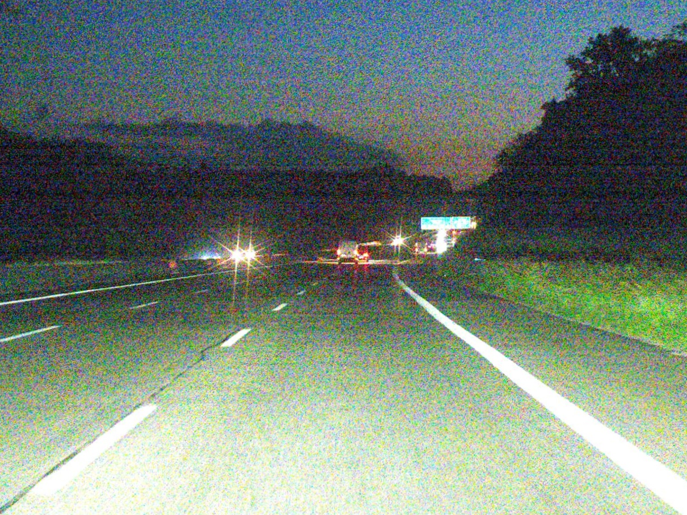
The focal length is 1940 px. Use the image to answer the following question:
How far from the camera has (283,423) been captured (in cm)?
1673

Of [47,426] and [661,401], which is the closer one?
[47,426]

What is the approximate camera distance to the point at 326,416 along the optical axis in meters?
17.5

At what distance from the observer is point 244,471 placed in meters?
13.1

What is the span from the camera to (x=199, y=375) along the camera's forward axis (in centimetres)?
2273

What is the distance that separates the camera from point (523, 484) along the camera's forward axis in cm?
1260

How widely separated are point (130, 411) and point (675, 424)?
16.1 feet

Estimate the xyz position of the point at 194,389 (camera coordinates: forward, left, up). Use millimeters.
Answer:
(20447, 1568, -1387)

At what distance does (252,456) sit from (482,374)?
9756 millimetres

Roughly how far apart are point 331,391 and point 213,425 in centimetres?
435

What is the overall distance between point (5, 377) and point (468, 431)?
292 inches

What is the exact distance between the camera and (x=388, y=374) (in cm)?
2334

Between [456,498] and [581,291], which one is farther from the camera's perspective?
[581,291]

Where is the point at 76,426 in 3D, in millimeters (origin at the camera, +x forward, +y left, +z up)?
(16081, 2206, -1386)

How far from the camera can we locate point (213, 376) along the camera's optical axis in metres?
22.7

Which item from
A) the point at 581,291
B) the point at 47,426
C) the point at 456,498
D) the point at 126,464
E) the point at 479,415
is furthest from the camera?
the point at 581,291

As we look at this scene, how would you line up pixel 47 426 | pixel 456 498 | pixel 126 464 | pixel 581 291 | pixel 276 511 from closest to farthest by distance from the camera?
1. pixel 276 511
2. pixel 456 498
3. pixel 126 464
4. pixel 47 426
5. pixel 581 291

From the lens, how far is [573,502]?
11.8m

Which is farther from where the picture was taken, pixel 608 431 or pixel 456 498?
pixel 608 431

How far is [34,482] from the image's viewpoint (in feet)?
40.1

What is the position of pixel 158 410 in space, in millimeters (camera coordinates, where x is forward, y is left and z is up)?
(17702, 1681, -1389)

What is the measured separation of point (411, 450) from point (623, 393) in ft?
21.5

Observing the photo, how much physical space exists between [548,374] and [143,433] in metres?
9.11
